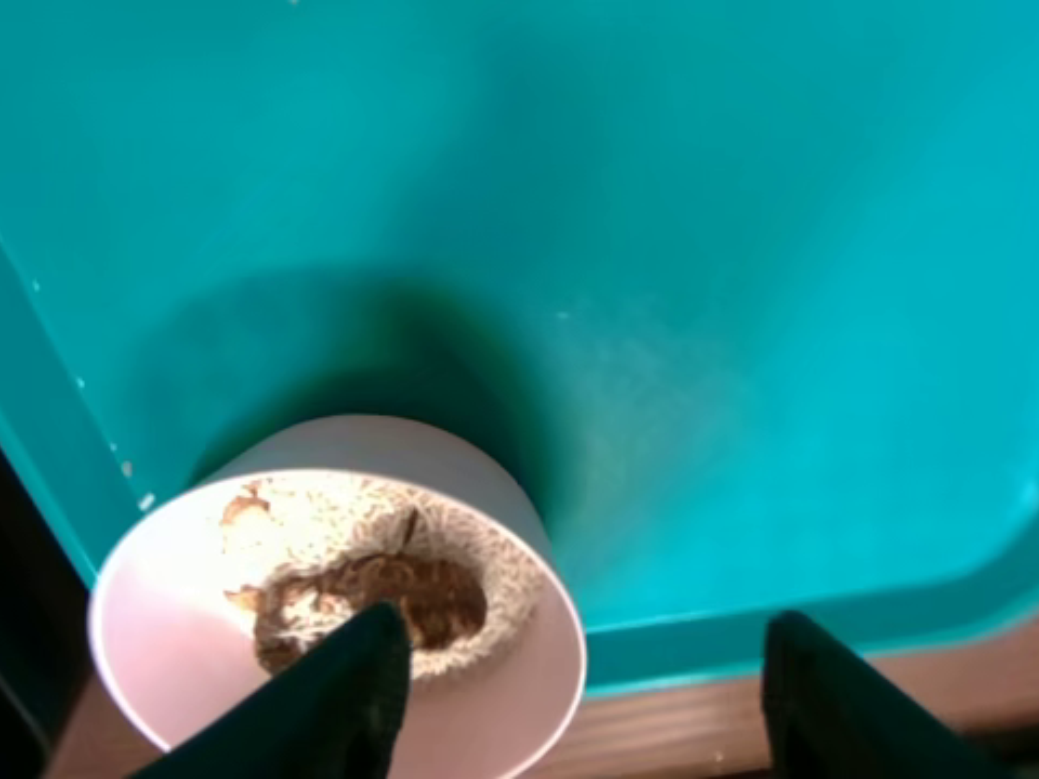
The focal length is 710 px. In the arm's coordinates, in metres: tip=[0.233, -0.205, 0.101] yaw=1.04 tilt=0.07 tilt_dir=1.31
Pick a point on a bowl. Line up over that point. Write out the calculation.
Bowl: at (488, 717)
Spot straight below the gripper: (560, 353)
Offset right in the picture ≈ -0.023 m
Offset up in the picture ≈ -0.101 m
Picture right, in the arm's axes = (cos(yaw), sin(yaw)) = (cos(1.04), sin(1.04)) = (0.506, 0.862)
Picture up, in the arm's axes = (-sin(yaw), cos(yaw)) = (-0.862, 0.506)
Move = offset right * picture right + offset up * picture up = -0.023 * (0.506, 0.862) + (-0.101) * (-0.862, 0.506) = (0.075, -0.071) m
Goal = tip + move = (0.233, -0.205) + (0.075, -0.071) = (0.308, -0.276) m
Length of the move = sqrt(0.075^2 + (-0.071)^2) = 0.103 m
Lined up to begin with (within 0.02 m)? 0.103 >= 0.02, so no
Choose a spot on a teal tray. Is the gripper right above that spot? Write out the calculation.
Teal tray: at (743, 249)
Spot straight below the gripper: (560, 353)
Offset right in the picture ≈ 0.046 m
Offset up in the picture ≈ 0.028 m
Picture right, in the arm's axes = (cos(yaw), sin(yaw)) = (cos(1.04), sin(1.04)) = (0.506, 0.862)
Picture up, in the arm's axes = (-sin(yaw), cos(yaw)) = (-0.862, 0.506)
Move = offset right * picture right + offset up * picture up = 0.046 * (0.506, 0.862) + 0.028 * (-0.862, 0.506) = (-0.001, 0.054) m
Goal = tip + move = (0.233, -0.205) + (-0.001, 0.054) = (0.232, -0.151) m
Length of the move = sqrt((-0.001)^2 + 0.054^2) = 0.054 m
Lined up (within 0.02 m)? 0.054 >= 0.02, so no
